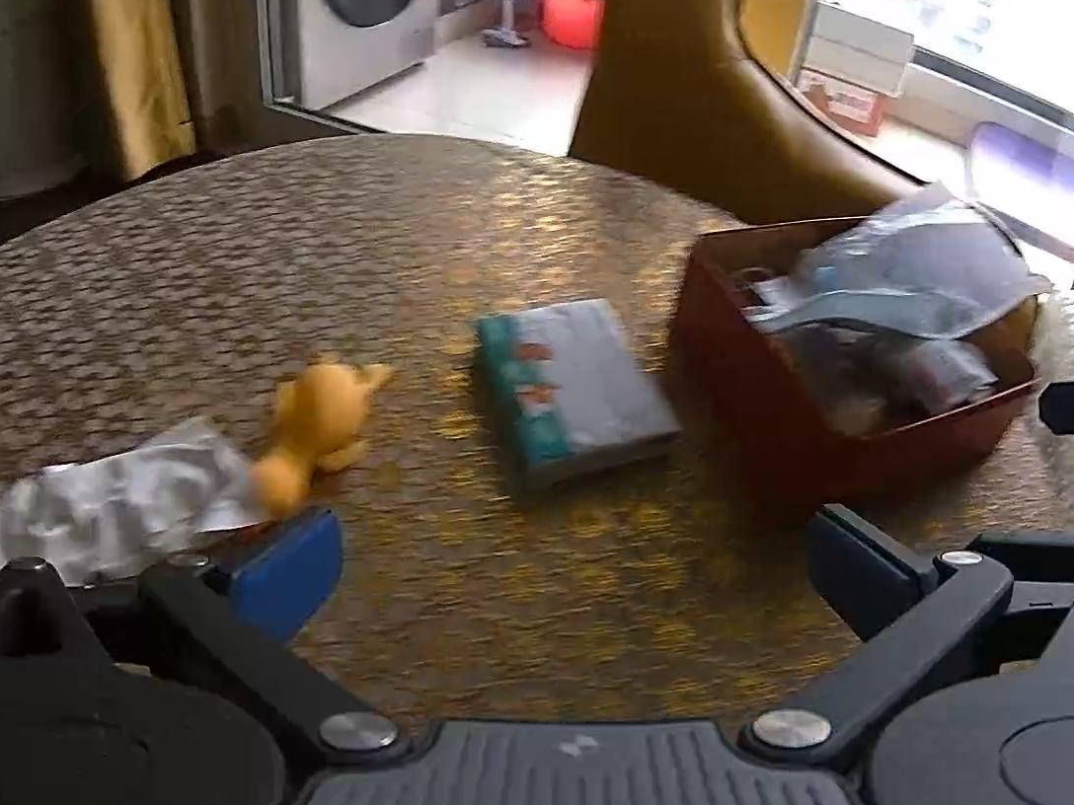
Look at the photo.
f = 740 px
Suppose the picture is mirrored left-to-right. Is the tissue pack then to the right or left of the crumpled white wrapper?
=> Left.
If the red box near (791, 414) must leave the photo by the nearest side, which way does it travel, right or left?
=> Right.
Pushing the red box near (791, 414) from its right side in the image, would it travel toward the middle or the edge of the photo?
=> The middle.
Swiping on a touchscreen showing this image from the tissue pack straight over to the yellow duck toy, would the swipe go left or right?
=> Left.
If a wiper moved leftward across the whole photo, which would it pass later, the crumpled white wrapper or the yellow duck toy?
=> The crumpled white wrapper.
